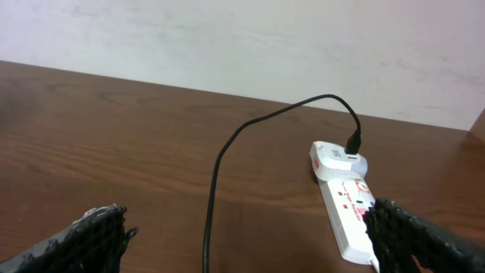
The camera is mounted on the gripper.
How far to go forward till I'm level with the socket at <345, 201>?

About 17.5 centimeters.

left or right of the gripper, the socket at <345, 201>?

The socket at <345, 201>? right.

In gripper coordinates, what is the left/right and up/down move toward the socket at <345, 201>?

Shift 13.1 centimeters to the right and 13.2 centimeters down.

